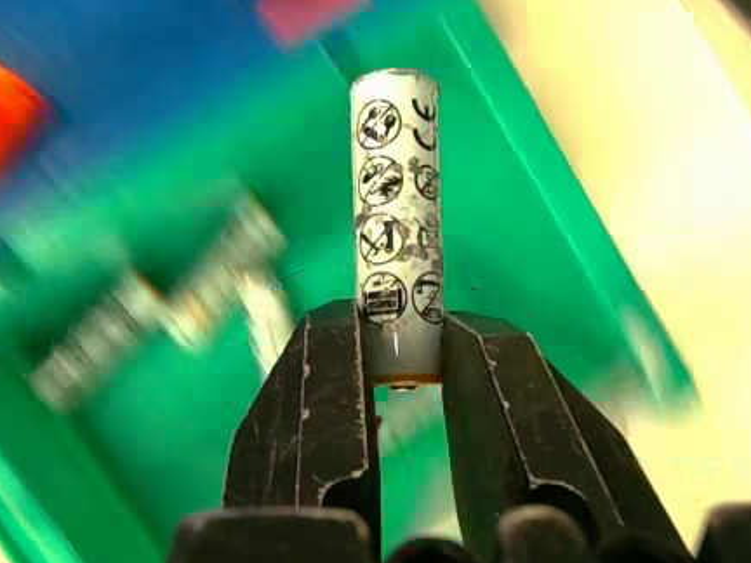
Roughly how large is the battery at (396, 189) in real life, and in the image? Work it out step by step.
Real size ≈ 4.8 cm
Endpoints: (393, 68), (402, 386)
Apparent size = √((402 - 393)² + (386 - 68)²) = 318 px
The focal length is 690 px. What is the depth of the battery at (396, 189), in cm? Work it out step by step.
Depth = focal length × real size / apparent size = 690 × 4.8 / 318 = 10.4 cm
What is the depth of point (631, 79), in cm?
23.1
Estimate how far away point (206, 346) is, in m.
0.204
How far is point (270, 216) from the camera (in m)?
0.196
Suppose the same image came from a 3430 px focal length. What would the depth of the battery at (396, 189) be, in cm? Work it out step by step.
Depth = focal length × real size / apparent size = 3430 × 4.8 / 318 = 51.8 cm
